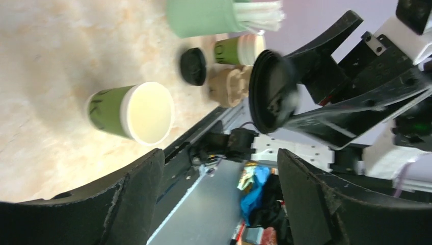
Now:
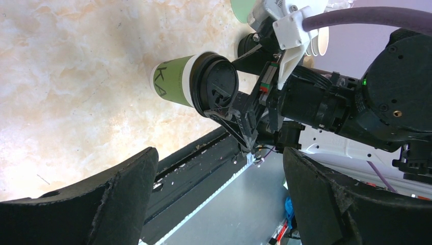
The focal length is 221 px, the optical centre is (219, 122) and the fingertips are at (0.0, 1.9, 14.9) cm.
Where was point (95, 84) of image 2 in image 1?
[11, 130]
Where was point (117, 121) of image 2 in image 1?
[48, 166]
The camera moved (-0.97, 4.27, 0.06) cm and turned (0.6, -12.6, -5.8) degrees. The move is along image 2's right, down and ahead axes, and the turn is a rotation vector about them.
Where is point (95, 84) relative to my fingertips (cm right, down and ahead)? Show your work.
Same point in image 1: (11, 130)
Lens distortion: small
Without the rotation = (11, 130) rotated by (-0.6, 12.6, 5.8) degrees = (88, 115)
Parallax in y = 115 - 84 = 31 px
Pixels from centre = 115 - 122 = -7 px
Depth = (focal length × move down - pixels from centre × move ahead) / parallax = (221 × 4.27 - (-7) × 0.06) / 31 = (943.67 - (-0.42)) / 31 = 944.09 / 31 = 30.5 cm
Right of the camera ≈ -17.4 cm
Down from the camera ≈ -5.2 cm
From the fingertips = (right, down, depth) - fingertips = (-17.4, -5.2, 30.5) - (0.0, 1.9, 14.9) = (-17.4, -7.1, 15.6) cm
Between the fingers? no
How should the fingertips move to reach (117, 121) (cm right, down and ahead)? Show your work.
Same point in image 1: (48, 166)
Lens distortion: small
Without the rotation = (48, 166) rotated by (-0.6, 12.6, 5.8) degrees = (112, 150)
Parallax in y = 150 - 121 = 29 px
Pixels from centre = 150 - 122 = 28 px
Depth = (focal length × move down - pixels from centre × move ahead) / parallax = (221 × 4.27 - 28 × 0.06) / 29 = (943.67 - 1.68) / 29 = 941.99 / 29 = 32.5 cm
Right of the camera = (x - centre x) × depth / focal length = (117 - 219) × 32.5 / 221 = -15.0 cm
Down from the camera = (y - centre y) × depth / focal length = (121 - 122) × 32.5 / 221 = -0.1 cm
From the fingertips = (right, down, depth) - fingertips = (-15.0, -0.1, 32.5) - (0.0, 1.9, 14.9) = (-15.0, -2.0, 17.6) cm
Between the fingers? no
